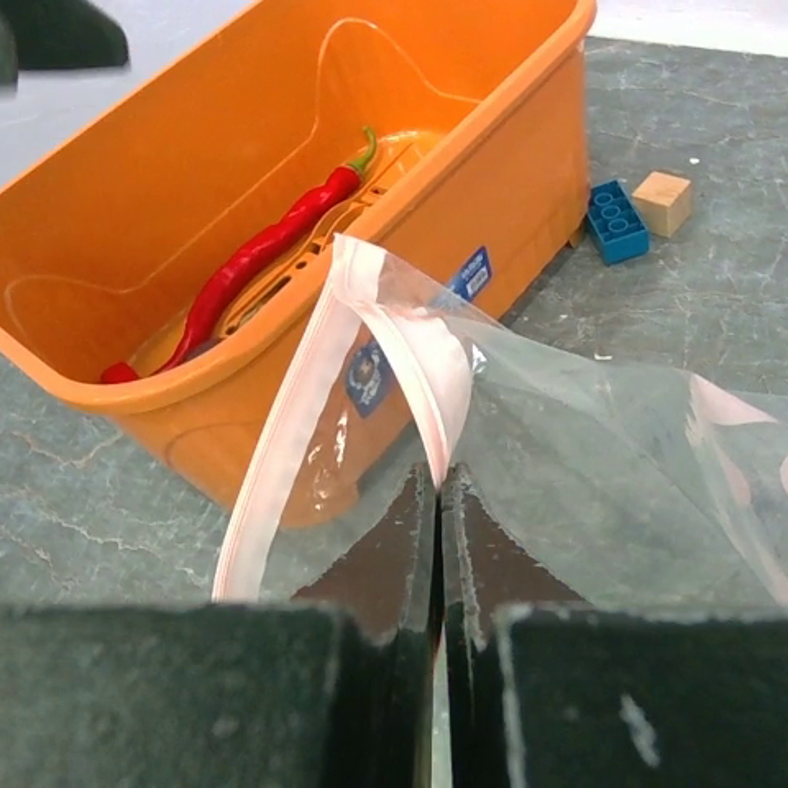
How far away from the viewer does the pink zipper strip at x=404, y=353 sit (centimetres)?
approx. 14.6 centimetres

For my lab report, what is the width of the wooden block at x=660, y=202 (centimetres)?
approx. 3.9 centimetres

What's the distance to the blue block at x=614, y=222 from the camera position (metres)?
approx. 0.488 metres

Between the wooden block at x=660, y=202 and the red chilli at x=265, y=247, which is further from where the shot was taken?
the red chilli

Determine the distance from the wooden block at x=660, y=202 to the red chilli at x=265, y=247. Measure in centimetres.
approx. 29.6 centimetres

